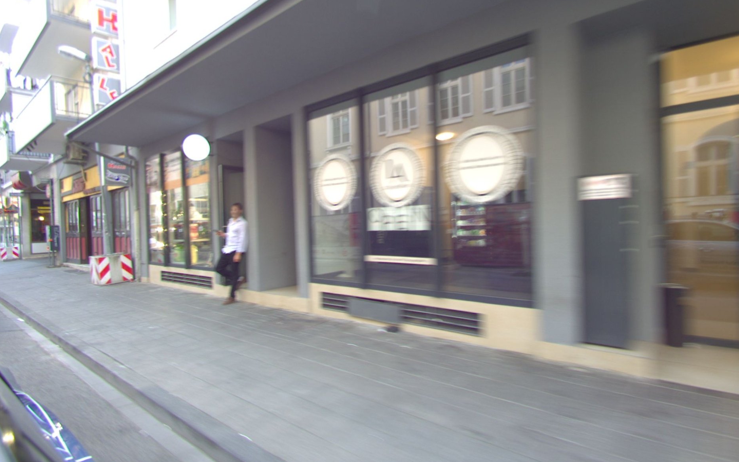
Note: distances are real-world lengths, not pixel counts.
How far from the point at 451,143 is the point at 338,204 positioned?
22.6 feet

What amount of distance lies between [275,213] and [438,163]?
3.68 metres

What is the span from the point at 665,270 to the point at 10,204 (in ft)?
112

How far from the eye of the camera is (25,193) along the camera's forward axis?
22402mm

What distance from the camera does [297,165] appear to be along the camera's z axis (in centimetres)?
758

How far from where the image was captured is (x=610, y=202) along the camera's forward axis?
3.56 meters

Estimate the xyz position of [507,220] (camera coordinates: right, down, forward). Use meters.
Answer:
(3.49, -0.26, 10.05)

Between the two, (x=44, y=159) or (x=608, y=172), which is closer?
(x=608, y=172)

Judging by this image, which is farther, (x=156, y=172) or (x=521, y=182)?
(x=156, y=172)

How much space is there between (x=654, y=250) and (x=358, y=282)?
368cm

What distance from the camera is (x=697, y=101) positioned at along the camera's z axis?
4.03m

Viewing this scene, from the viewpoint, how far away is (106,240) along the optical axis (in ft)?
41.1

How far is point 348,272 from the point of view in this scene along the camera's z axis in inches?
269

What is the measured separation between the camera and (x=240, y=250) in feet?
23.2

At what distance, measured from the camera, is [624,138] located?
380 cm

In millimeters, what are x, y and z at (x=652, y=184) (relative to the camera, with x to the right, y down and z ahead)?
(2609, -417, 3685)

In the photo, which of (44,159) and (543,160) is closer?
(543,160)

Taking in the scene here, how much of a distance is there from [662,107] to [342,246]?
4594 millimetres

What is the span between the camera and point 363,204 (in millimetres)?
5344

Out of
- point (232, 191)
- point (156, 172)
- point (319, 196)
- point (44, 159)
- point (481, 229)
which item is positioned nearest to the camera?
point (481, 229)

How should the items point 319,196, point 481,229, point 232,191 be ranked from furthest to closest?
point 232,191, point 319,196, point 481,229

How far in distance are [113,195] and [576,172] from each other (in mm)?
13502

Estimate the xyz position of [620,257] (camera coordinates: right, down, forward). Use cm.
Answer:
(220, 22, 350)
